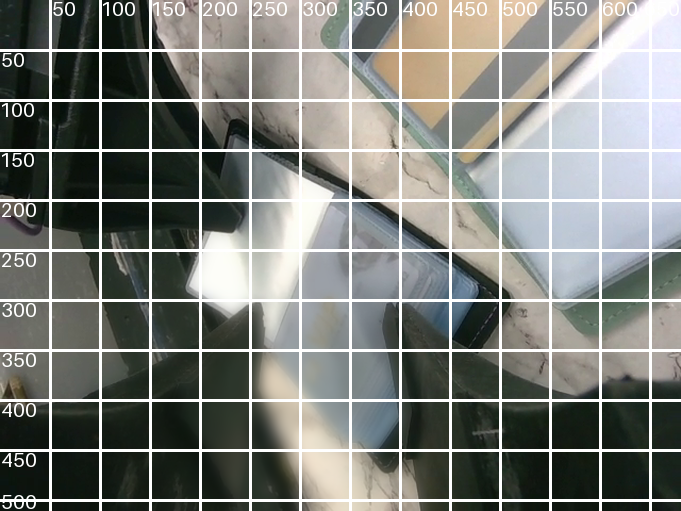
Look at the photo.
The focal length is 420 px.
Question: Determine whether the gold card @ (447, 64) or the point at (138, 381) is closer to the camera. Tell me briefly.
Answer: Closer: the point at (138, 381)

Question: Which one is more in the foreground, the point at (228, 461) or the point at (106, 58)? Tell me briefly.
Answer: Closer: the point at (228, 461)

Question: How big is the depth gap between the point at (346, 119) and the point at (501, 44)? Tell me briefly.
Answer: I'd say 55 millimeters.

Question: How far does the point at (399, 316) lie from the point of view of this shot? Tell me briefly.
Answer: It's roughly 134 millimeters from the lens.

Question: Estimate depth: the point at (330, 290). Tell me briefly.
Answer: 185 millimeters, roughly.

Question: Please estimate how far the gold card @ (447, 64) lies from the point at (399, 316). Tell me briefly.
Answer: Around 87 millimeters, point to point.

